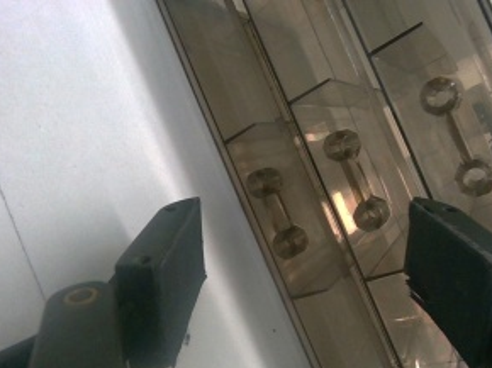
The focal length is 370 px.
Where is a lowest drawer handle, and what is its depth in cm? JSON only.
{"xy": [263, 182], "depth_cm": 14.7}
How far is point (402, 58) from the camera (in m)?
0.114
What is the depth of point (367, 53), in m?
0.119
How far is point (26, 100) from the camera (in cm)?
10.0
